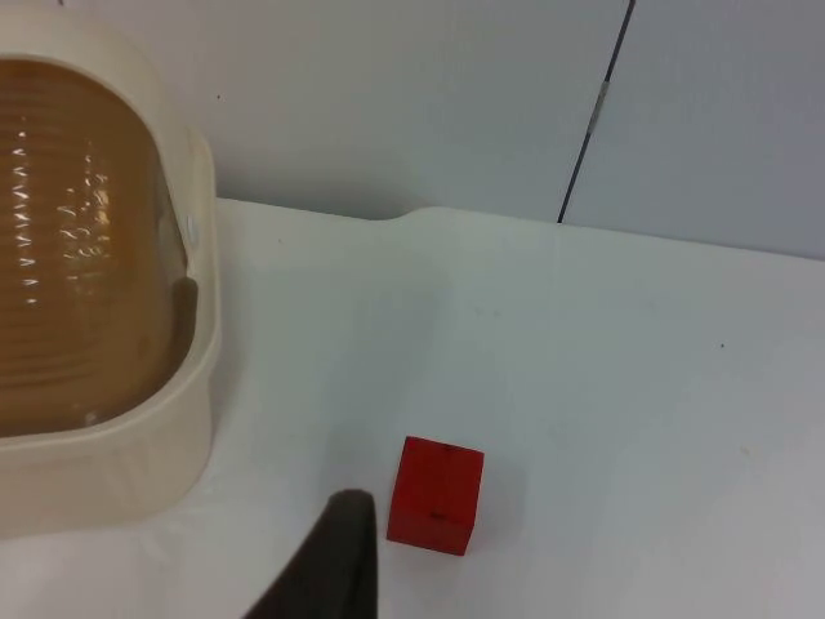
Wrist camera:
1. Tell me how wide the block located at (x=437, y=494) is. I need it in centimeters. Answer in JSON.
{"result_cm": 5.1}
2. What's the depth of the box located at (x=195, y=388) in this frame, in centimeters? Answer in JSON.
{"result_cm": 40.5}
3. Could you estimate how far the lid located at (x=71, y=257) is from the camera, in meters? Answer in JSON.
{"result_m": 0.369}
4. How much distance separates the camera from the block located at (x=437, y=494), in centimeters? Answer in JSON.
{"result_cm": 46.3}
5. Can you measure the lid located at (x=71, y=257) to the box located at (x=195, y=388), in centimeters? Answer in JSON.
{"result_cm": 8.7}
